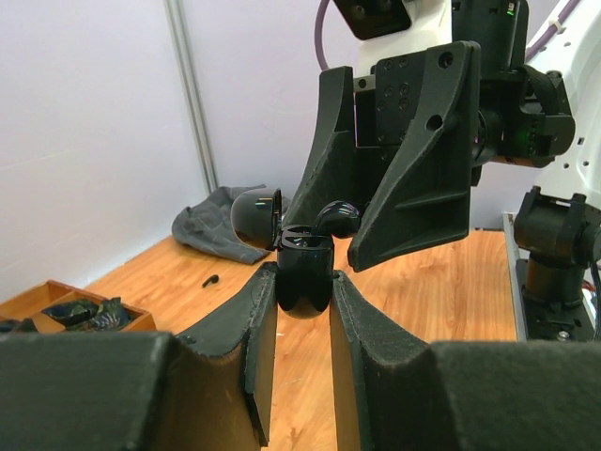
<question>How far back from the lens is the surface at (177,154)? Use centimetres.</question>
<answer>Roughly 92 cm.</answer>
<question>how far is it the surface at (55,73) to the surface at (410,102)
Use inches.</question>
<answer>That's roughly 27 in.</answer>
